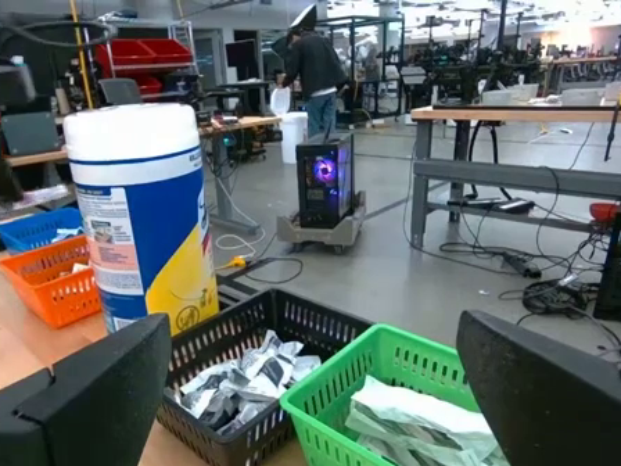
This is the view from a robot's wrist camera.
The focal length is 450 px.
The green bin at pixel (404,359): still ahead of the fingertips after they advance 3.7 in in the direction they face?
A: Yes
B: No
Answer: A
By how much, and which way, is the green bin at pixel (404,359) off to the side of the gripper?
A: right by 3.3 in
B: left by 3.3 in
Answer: A
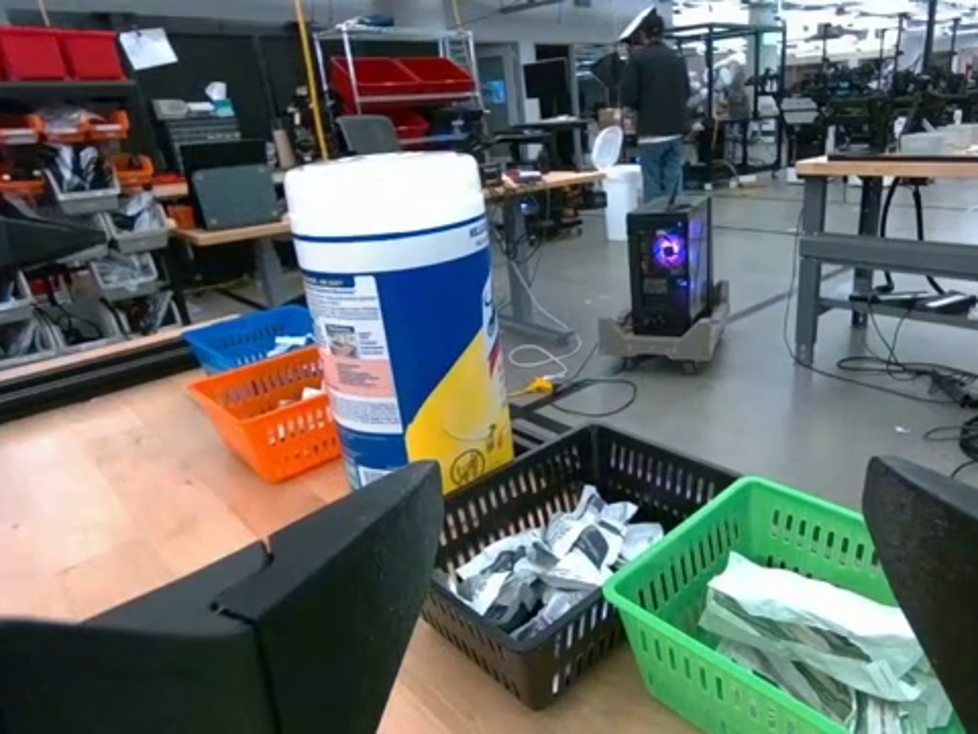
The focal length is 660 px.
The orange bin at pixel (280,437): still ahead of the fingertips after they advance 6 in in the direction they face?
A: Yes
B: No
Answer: A
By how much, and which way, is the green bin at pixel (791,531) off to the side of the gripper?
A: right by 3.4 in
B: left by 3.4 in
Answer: A
